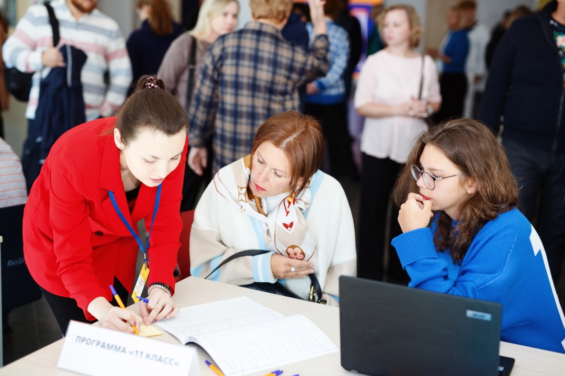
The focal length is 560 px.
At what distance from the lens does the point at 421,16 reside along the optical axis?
7.28m

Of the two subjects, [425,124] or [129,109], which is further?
[425,124]

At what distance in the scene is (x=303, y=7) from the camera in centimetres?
459

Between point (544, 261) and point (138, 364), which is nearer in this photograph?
point (138, 364)

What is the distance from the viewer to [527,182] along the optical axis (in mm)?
2672

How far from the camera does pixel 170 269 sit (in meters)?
1.65

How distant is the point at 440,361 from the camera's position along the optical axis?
1093mm

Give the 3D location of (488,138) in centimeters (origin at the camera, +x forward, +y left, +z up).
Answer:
(162, -60, 15)

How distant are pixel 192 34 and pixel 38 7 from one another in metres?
0.81

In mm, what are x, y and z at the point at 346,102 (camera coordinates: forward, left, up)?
(5324, -610, 818)

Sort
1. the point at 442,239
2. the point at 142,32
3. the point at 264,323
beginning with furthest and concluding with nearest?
the point at 142,32
the point at 442,239
the point at 264,323

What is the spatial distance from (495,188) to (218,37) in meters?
1.75

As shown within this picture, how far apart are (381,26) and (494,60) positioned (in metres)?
0.67

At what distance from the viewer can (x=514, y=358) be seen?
1300 mm

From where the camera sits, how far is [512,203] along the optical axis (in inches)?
63.4

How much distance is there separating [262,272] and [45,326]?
1488mm

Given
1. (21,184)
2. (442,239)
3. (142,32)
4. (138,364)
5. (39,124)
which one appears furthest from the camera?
(142,32)

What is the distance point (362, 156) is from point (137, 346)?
2.26 m

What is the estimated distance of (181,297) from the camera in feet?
5.24

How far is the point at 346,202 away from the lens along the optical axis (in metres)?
1.94

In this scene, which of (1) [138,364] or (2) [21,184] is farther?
(2) [21,184]

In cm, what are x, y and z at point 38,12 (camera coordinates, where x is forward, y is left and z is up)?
(292, 128, 93)

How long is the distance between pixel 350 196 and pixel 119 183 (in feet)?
12.8
